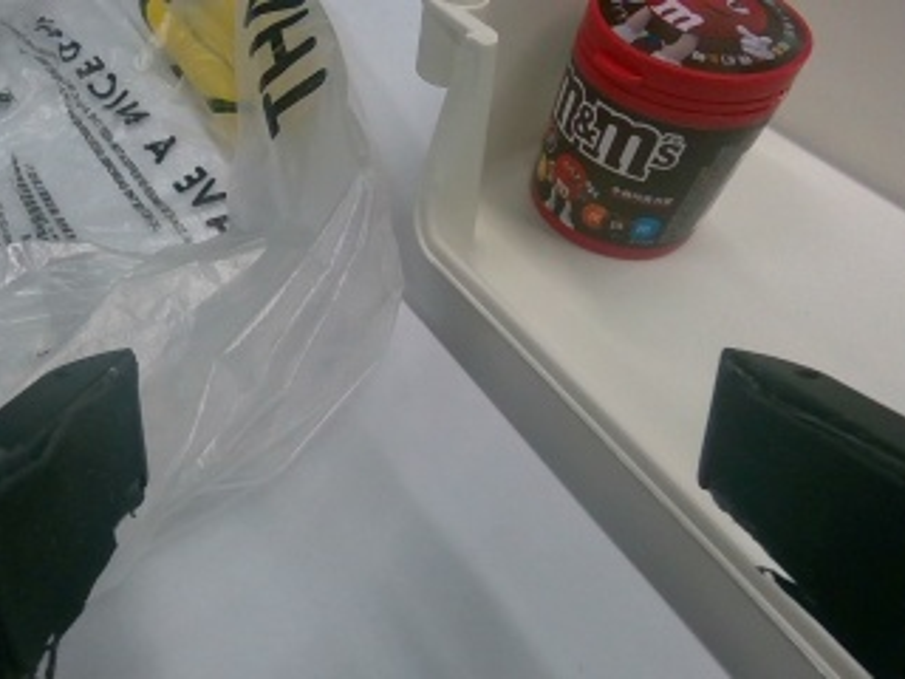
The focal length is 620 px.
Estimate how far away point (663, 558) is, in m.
0.159
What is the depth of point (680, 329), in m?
0.207
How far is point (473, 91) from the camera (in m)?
0.166
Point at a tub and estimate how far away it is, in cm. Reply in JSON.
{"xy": [663, 120], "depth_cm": 17.6}
